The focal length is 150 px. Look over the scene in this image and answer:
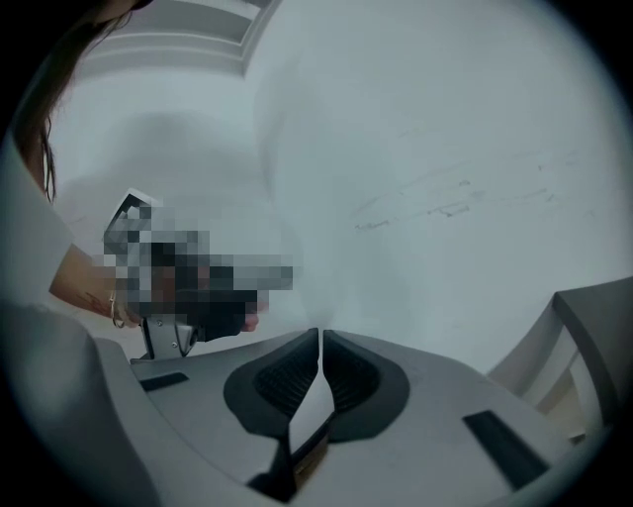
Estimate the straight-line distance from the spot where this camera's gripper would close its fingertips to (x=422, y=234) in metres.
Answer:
0.22

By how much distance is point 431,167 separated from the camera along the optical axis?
167 mm

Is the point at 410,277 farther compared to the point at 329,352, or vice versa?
the point at 410,277

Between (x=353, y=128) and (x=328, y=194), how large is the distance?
0.13 m

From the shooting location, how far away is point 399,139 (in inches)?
7.02

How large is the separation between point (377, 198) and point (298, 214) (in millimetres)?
199

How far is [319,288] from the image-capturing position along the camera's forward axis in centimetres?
40.9

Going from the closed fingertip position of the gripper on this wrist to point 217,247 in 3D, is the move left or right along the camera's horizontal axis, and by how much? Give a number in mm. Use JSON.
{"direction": "left", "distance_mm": 245}

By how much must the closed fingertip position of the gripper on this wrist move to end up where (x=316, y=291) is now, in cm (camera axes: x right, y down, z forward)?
(0.3, 5.8, 31.8)

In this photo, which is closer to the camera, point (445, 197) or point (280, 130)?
point (445, 197)

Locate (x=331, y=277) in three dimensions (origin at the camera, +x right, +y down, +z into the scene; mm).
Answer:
(36, 61, 368)

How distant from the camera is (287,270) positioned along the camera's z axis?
0.15 metres

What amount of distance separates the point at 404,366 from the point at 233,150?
0.56 metres

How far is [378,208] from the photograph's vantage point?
243mm

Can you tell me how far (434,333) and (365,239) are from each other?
9.25 inches

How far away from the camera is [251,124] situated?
0.39 m

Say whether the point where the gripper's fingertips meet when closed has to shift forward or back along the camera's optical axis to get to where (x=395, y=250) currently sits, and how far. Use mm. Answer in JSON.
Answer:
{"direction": "forward", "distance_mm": 141}

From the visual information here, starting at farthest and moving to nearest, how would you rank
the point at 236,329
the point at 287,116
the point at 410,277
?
the point at 287,116
the point at 410,277
the point at 236,329

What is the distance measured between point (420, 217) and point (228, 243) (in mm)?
421

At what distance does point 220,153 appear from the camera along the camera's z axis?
335 millimetres

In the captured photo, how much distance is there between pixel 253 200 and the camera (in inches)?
15.82

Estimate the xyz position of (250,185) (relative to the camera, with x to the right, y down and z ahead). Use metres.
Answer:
(-0.196, -0.199, 0.397)

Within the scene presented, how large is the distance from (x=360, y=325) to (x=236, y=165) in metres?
0.56

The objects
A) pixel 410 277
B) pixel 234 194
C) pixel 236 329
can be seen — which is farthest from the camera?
pixel 234 194

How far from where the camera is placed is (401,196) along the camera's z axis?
212mm

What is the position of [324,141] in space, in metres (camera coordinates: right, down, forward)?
(0.015, -0.224, 0.258)

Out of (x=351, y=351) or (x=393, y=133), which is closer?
(x=351, y=351)
